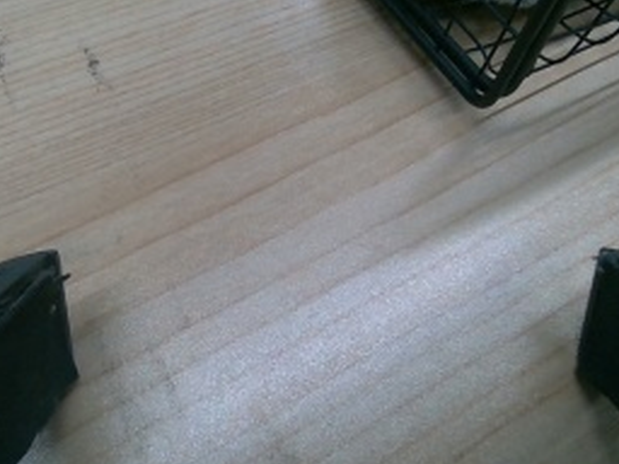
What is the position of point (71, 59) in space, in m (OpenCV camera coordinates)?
(-0.060, -0.044, 0.129)

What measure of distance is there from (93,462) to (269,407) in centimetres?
3.2

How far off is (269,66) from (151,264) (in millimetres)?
59

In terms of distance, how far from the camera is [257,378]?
0.096 m

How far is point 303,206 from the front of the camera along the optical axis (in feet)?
0.371

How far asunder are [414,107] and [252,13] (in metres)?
0.051

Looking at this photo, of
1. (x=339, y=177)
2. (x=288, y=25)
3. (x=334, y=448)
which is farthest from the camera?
(x=288, y=25)

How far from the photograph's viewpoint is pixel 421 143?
0.123 m

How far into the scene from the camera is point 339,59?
13.4 cm

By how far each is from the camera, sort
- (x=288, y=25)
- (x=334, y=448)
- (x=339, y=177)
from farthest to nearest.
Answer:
(x=288, y=25) → (x=339, y=177) → (x=334, y=448)

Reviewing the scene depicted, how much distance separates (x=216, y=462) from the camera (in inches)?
3.49

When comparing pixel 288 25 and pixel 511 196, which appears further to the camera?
pixel 288 25

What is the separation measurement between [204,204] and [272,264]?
0.067 ft

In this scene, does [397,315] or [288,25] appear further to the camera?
[288,25]

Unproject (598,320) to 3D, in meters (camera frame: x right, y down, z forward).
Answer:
(0.045, 0.014, 0.086)

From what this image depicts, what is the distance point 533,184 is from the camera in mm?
119

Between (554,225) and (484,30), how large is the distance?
2.26 inches

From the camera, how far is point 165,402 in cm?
9.3

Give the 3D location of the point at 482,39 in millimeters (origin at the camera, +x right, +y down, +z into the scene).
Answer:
(44, -49, 139)

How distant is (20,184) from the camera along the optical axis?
11.1cm

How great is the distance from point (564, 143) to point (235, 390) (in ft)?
0.302

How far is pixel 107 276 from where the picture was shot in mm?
103
